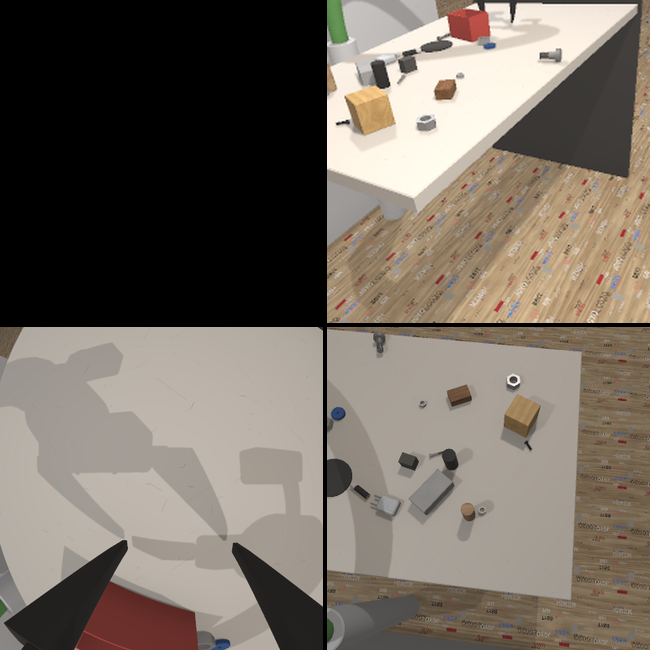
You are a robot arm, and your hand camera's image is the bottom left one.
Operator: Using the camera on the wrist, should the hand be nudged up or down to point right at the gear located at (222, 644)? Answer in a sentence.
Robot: It's down.
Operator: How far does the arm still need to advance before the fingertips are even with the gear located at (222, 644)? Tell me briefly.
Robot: 0.3 in along the approach axis.
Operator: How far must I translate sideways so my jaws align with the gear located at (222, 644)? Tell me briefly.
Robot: 2.4 in right or so.
